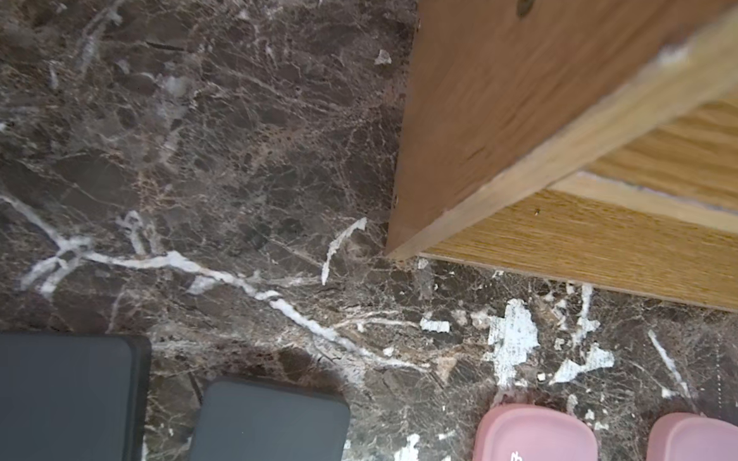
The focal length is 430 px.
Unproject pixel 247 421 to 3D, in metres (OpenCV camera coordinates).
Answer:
(-0.055, 0.083, 0.201)

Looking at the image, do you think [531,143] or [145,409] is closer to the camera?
[531,143]

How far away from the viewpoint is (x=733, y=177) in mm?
81

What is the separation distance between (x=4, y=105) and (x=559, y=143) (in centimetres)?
26.4

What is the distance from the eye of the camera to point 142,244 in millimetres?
235

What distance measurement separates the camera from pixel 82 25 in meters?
0.25

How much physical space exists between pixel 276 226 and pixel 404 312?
8.2cm

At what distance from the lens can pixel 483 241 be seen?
9.08 inches

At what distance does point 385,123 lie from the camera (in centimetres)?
25.8

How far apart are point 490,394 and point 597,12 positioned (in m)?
0.22

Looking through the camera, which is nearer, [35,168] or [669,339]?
[35,168]

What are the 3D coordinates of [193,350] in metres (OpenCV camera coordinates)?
(-0.086, 0.058, 0.229)

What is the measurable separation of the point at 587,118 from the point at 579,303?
22.7 cm

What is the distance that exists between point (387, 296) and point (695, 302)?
202 mm

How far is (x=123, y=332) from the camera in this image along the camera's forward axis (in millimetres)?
227

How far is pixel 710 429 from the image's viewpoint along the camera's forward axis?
233mm

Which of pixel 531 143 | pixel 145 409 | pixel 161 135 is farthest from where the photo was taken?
pixel 161 135

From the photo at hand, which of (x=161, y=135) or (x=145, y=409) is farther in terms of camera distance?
(x=161, y=135)

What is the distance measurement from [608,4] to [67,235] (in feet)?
0.81

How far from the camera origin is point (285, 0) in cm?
26.2

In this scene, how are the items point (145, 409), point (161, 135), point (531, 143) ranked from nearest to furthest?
point (531, 143) < point (145, 409) < point (161, 135)

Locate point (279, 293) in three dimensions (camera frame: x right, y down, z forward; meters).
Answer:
(-0.046, 0.033, 0.237)

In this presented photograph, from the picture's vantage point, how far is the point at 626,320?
0.26m
